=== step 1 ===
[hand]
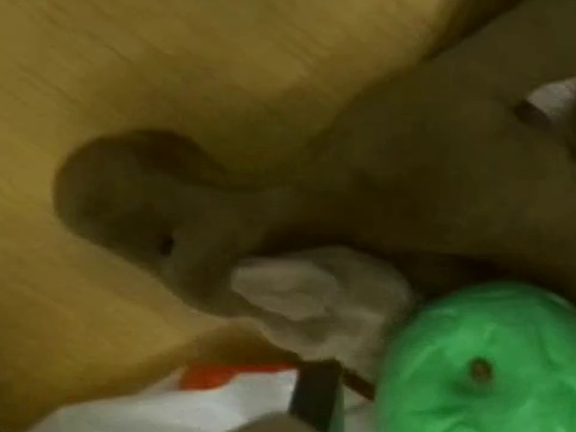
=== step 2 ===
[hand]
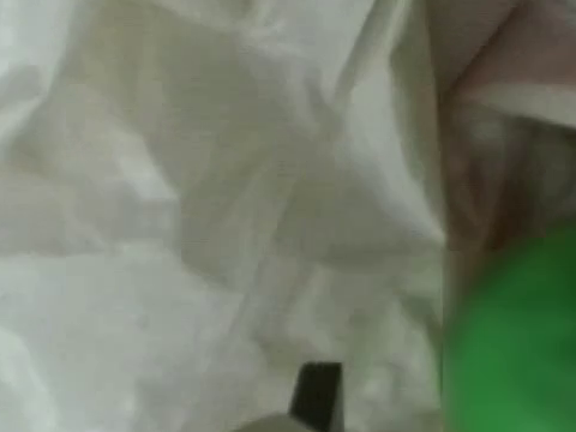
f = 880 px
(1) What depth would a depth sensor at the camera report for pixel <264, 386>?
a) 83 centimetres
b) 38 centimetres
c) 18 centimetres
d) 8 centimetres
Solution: c) 18 centimetres
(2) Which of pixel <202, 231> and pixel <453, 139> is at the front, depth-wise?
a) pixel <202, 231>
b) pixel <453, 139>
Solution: a) pixel <202, 231>
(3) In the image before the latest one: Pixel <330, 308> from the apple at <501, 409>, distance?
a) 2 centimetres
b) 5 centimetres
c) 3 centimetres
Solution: b) 5 centimetres
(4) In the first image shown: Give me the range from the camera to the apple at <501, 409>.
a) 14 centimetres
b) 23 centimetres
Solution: b) 23 centimetres
